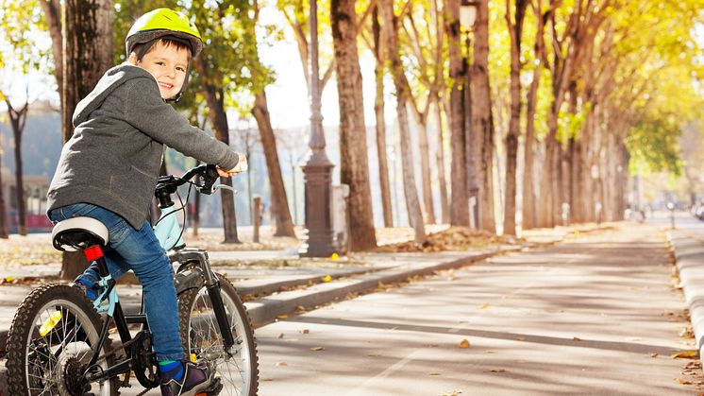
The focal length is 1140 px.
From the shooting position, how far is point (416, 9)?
40312mm

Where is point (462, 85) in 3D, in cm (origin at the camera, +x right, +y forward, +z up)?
(284, 2931, 288)

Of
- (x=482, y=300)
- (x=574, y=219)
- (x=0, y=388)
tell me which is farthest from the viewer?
(x=574, y=219)

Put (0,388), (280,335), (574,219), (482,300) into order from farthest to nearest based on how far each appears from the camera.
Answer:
(574,219) > (482,300) > (280,335) > (0,388)

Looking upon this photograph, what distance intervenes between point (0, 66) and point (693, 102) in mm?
59676

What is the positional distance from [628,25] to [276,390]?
37.9 m

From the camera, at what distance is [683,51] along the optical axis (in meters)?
43.5

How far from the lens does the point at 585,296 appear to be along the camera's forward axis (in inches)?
526

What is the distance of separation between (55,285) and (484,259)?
1865 centimetres

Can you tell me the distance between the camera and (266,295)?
1240cm

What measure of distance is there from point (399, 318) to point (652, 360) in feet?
10.8

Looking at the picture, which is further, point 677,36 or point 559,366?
point 677,36

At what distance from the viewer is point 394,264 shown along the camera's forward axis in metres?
18.1

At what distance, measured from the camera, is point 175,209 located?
5273 millimetres

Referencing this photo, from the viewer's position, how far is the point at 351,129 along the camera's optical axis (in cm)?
2108

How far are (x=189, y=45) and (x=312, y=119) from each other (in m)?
14.2

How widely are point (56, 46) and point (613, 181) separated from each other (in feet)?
198

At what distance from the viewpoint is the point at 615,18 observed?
141 ft

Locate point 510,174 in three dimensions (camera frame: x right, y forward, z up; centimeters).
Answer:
(498, 3603, 74)

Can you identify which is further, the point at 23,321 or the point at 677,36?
the point at 677,36

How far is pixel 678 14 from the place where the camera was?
139 ft

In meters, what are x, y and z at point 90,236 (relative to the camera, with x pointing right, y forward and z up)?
(-1.08, 4.71, -0.16)

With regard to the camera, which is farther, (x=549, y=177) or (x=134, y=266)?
(x=549, y=177)
